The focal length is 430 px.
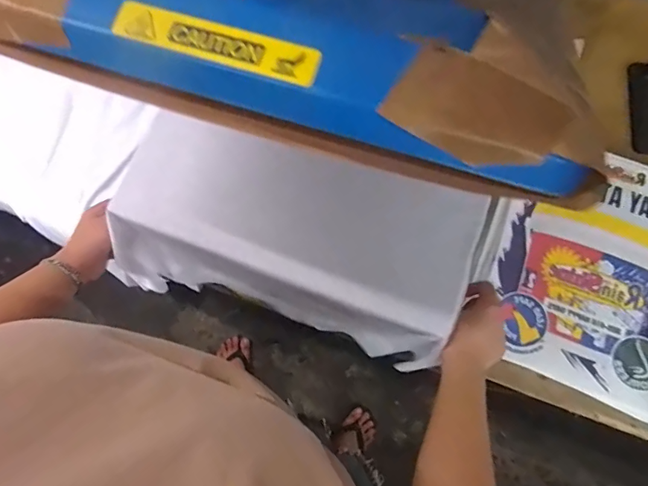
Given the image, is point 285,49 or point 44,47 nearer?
point 285,49

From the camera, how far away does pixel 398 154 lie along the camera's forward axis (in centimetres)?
22.3

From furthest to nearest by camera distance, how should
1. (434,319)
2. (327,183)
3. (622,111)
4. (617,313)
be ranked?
(622,111), (617,313), (327,183), (434,319)

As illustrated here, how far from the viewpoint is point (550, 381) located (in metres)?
0.63

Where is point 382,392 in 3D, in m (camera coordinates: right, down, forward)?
(0.184, 0.466, 1.347)

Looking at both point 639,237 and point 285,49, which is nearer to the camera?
point 285,49

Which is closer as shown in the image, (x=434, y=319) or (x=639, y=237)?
(x=434, y=319)

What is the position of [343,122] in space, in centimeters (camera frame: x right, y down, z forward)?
(1.0, -6.1, 22.0)

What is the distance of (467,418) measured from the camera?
428mm

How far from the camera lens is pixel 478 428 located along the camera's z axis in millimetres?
416

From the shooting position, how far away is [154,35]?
8.74 inches

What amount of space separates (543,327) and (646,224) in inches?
9.07

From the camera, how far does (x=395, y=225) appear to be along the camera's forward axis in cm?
52.6

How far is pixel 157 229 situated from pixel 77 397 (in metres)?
0.31

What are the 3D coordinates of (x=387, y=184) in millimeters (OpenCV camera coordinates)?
(77, -71, 528)

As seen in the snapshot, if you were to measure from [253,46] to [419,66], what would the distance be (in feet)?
0.27

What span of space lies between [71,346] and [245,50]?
22.1 centimetres

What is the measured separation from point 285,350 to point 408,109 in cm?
127.9

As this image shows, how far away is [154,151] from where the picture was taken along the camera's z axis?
0.53 metres

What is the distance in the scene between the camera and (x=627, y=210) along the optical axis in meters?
0.66

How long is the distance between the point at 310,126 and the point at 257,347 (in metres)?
1.26

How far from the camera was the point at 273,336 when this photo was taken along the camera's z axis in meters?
1.41

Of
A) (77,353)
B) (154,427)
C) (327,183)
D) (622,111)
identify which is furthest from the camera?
(622,111)
